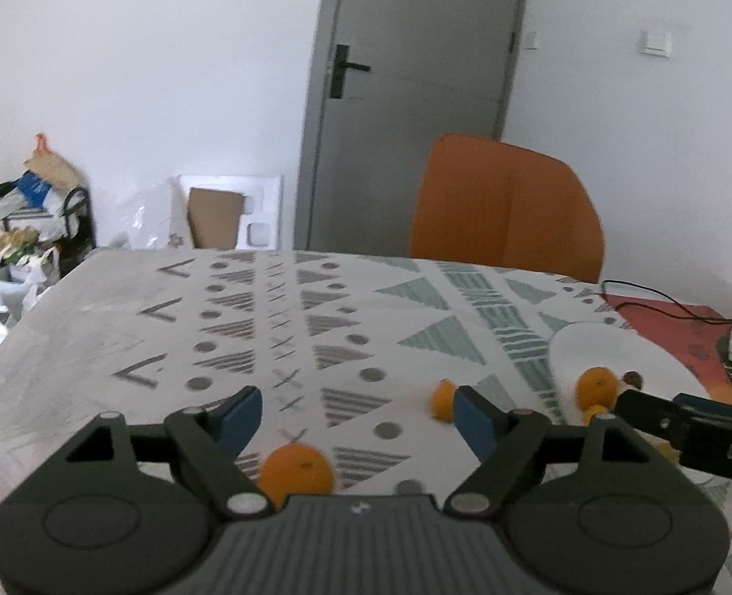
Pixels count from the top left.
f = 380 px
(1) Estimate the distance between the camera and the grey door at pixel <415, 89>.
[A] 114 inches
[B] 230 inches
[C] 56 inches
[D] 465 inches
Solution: [C]
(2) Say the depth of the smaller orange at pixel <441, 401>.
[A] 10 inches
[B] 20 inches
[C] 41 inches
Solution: [A]
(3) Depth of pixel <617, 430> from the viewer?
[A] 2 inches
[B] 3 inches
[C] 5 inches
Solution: [B]
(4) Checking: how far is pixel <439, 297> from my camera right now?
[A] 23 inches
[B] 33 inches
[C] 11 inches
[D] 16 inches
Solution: [D]
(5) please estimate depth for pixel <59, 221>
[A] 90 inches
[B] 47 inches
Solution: [B]
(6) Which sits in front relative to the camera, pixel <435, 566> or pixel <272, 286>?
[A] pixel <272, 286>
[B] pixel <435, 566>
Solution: [B]
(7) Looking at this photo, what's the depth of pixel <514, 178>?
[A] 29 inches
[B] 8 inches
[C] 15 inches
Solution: [A]
